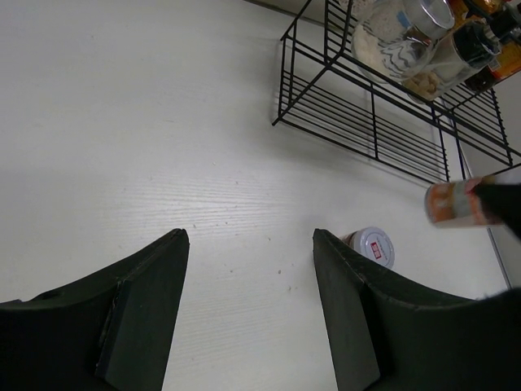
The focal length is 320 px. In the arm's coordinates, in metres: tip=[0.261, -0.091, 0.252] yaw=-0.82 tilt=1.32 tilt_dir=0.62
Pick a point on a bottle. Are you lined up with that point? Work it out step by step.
Bottle: at (467, 49)
Going straight down, the gripper lands at: (156, 291)
Offset right in the picture ≈ 0.300 m
Offset up in the picture ≈ 0.281 m
Picture right, in the arm's axes = (cos(yaw), sin(yaw)) = (cos(-0.82), sin(-0.82)) = (0.682, -0.731)
Picture up, in the arm's axes = (-sin(yaw), cos(yaw)) = (0.731, 0.682)
Move = offset right × picture right + offset up × picture up = 0.300 × (0.682, -0.731) + 0.281 × (0.731, 0.682) = (0.410, -0.028) m
New position = tip + move = (0.261, -0.091) + (0.410, -0.028) = (0.671, -0.119) m
Distance to move = √(0.410² + (-0.028)²) = 0.411 m
Lined up (within 0.02 m)? 0.411 ≥ 0.02, so no
